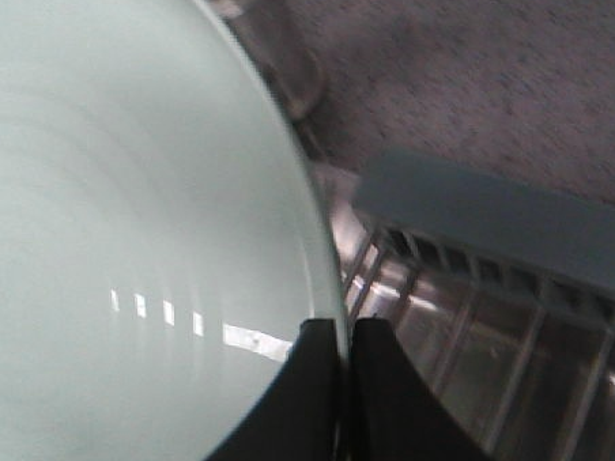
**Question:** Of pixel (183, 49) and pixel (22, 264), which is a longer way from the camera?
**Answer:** pixel (22, 264)

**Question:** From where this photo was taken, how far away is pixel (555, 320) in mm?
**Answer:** approx. 335 millimetres

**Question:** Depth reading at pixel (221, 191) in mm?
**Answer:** approx. 139 millimetres

